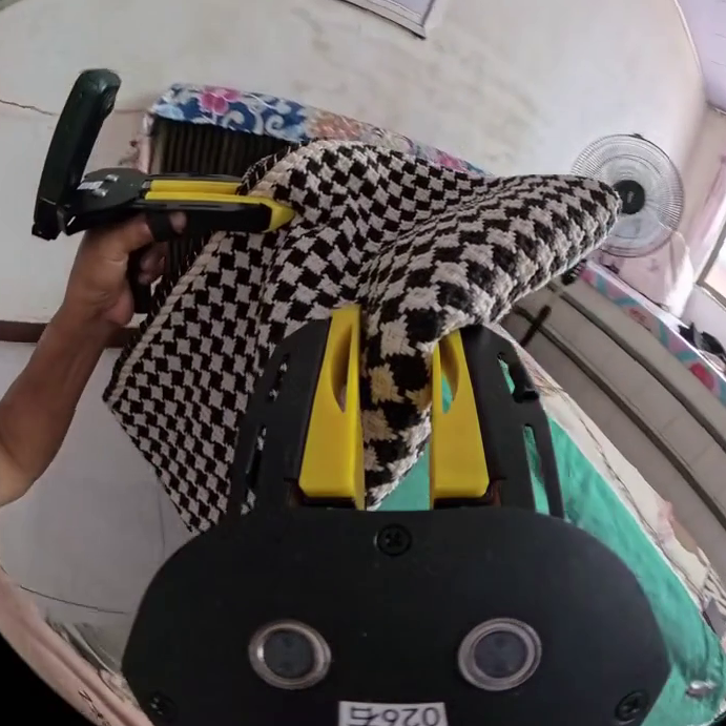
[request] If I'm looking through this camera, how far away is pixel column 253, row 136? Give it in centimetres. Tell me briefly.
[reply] Pixel column 253, row 136 has a depth from the camera of 54.9 cm.
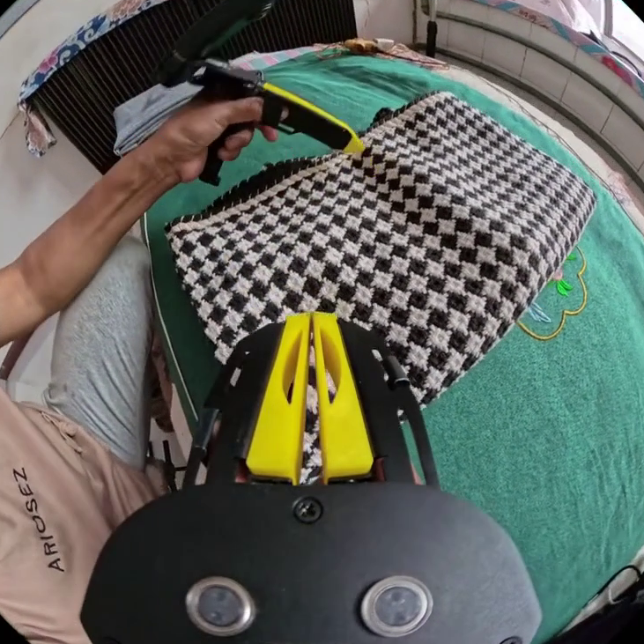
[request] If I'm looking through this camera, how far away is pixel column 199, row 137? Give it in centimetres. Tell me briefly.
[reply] Pixel column 199, row 137 has a depth from the camera of 17.3 cm.
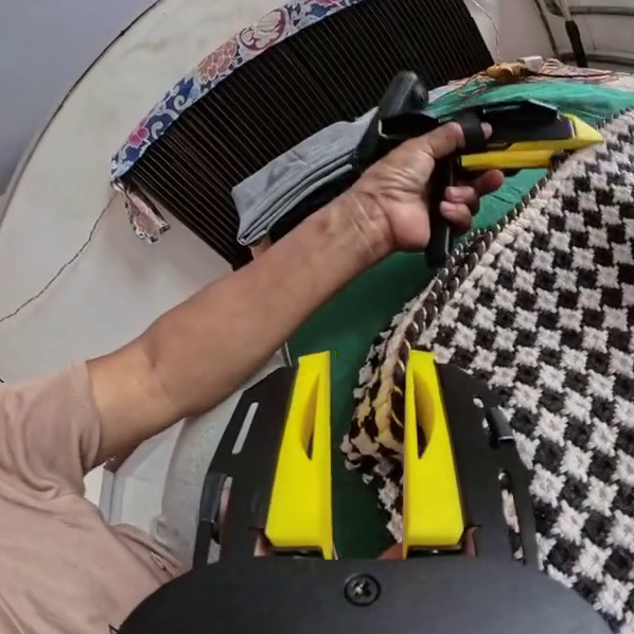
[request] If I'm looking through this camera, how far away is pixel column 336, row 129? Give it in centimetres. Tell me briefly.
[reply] Pixel column 336, row 129 has a depth from the camera of 73.1 cm.
